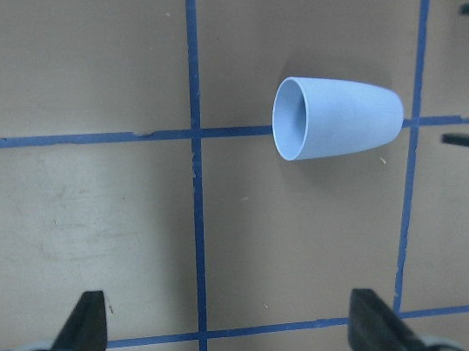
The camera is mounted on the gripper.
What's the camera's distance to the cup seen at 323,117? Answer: roughly 13.7 inches
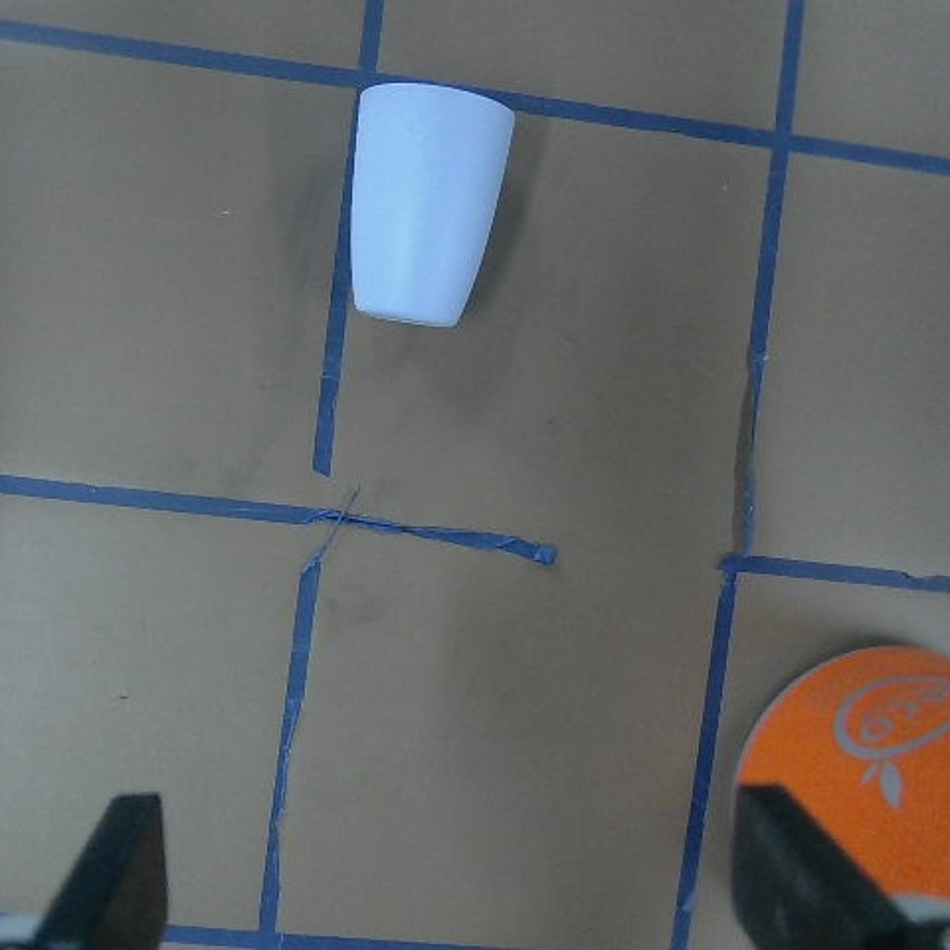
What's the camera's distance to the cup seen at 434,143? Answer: roughly 17.0 inches
